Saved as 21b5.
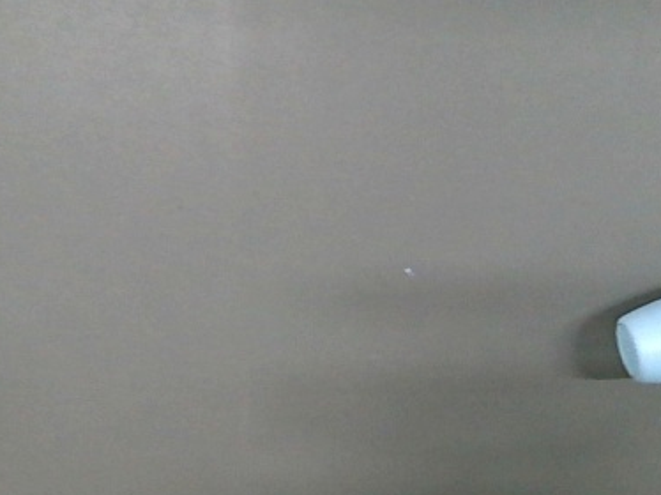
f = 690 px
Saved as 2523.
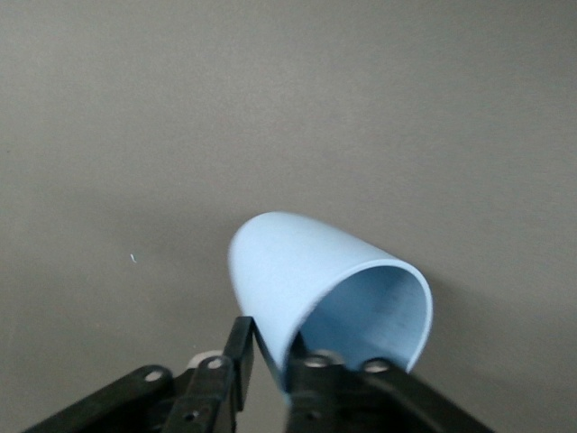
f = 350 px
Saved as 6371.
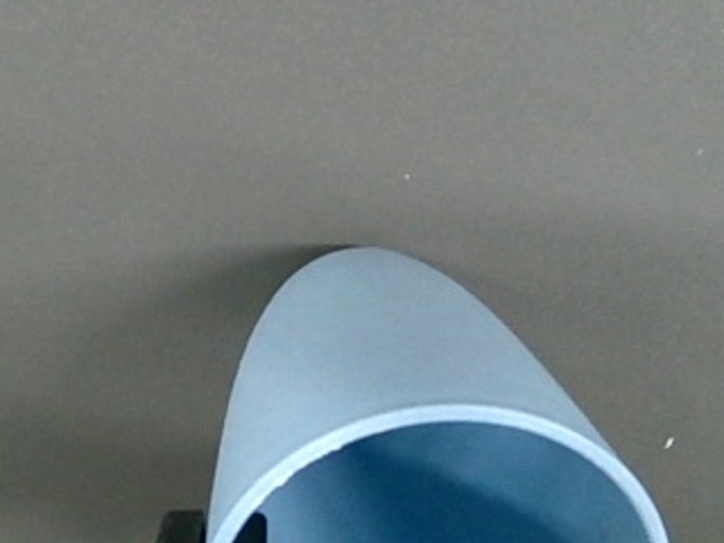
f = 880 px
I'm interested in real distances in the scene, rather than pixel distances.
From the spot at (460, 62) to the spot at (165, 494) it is 14 cm.
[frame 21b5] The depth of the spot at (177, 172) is 54 cm.
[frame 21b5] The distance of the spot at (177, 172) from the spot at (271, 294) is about 12 cm.
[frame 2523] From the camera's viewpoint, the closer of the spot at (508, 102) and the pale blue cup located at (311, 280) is the pale blue cup located at (311, 280).
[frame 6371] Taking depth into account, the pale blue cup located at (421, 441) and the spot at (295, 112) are 9 cm apart.
